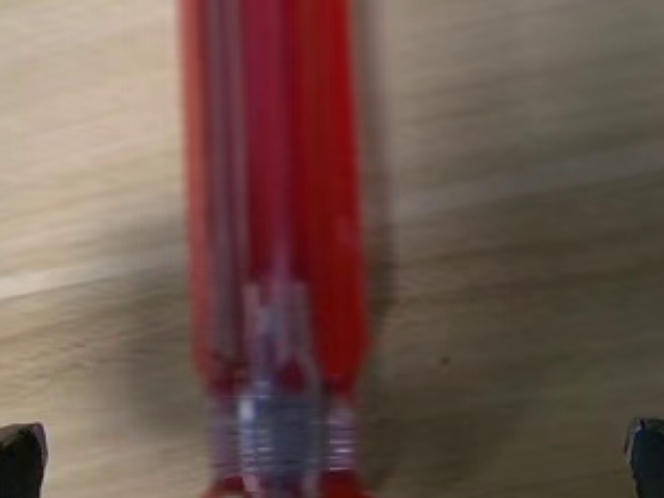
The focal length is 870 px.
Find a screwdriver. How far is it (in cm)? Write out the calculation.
Pixel: (267, 36)
Opposite edges: (205, 392), (354, 386)
Size in the image = sqrt((354 - 205)**2 + (392 - 386)**2) = 149 px
Real size ~ 1.9 cm
Distance = focal length * real size / size in the image = 870 * 1.9 / 149 = 11.1 cm
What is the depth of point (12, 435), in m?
0.096
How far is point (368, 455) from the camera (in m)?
0.123
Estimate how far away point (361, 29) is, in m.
0.130
